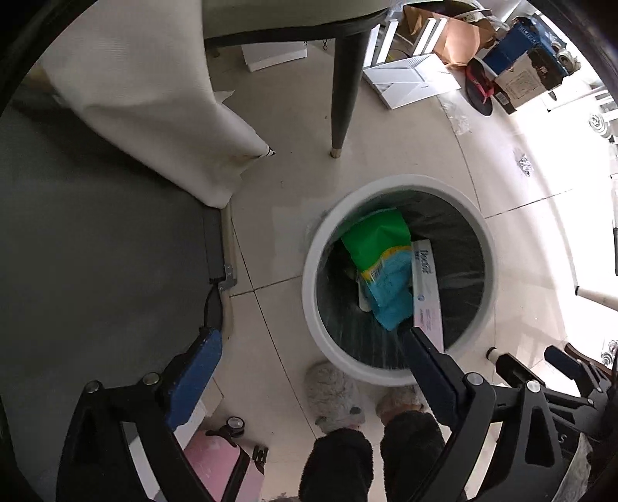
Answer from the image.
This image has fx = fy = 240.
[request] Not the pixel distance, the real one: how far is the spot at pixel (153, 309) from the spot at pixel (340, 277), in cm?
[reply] 28.7
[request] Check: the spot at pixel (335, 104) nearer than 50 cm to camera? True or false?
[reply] True
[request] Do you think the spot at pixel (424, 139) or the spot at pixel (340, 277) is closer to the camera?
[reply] spot at pixel (340, 277)
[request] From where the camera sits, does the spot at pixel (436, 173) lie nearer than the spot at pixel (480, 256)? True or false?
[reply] False
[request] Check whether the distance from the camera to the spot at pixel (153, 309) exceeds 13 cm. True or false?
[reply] True
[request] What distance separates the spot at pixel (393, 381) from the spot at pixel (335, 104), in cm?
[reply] 34.8
